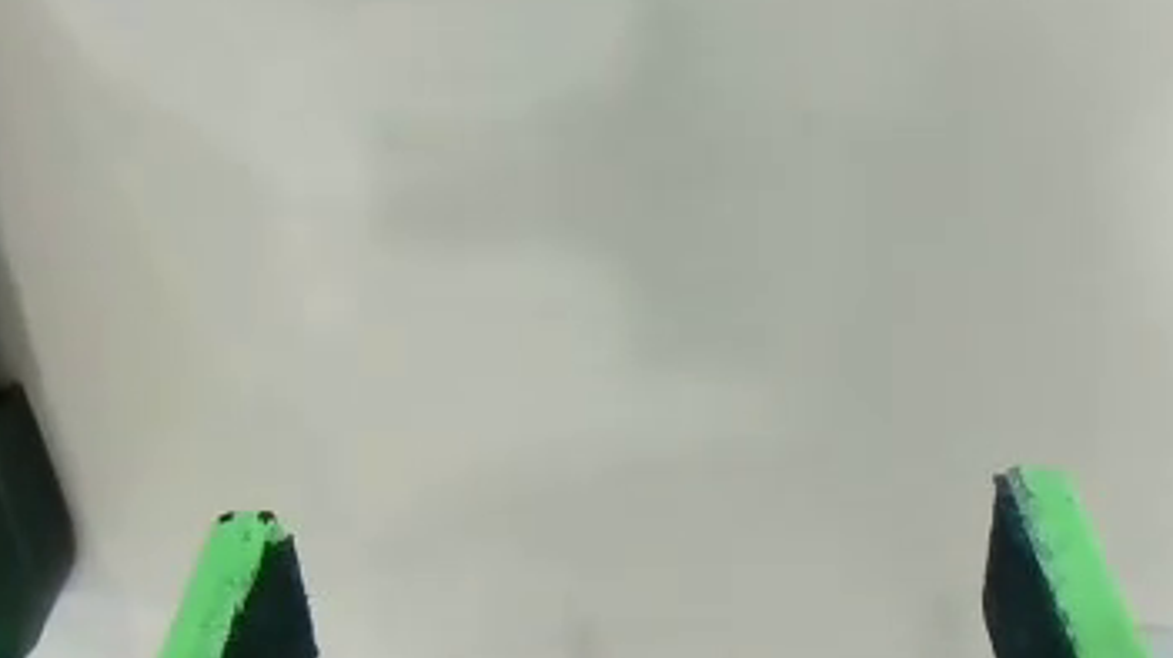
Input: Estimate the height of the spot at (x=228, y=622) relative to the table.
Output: 6.3 inches
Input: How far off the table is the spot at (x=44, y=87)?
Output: 0.0 inches
